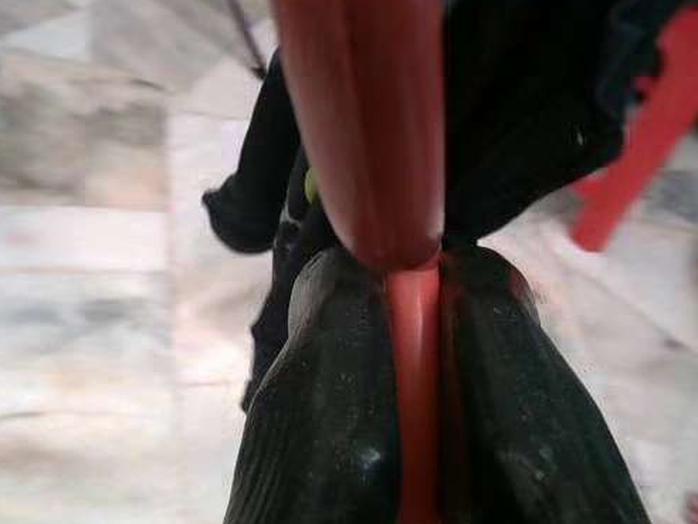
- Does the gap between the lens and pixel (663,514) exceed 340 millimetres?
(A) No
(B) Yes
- B
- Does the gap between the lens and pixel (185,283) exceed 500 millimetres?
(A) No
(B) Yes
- B
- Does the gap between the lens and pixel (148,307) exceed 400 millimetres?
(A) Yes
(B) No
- A
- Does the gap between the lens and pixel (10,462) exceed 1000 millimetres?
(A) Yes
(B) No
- B
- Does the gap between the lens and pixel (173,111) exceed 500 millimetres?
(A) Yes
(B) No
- A
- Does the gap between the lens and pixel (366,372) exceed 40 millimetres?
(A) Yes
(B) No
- A
